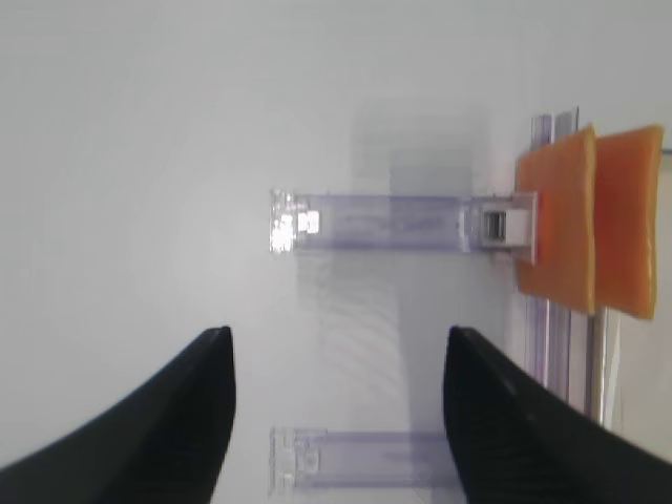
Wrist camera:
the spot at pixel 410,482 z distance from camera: 33.2 cm
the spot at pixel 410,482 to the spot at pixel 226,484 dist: 11.7 cm
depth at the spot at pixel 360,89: 32.2 cm
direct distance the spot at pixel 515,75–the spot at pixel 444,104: 4.7 cm
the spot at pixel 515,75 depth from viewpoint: 32.3 cm
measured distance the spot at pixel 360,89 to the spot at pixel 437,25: 6.2 cm
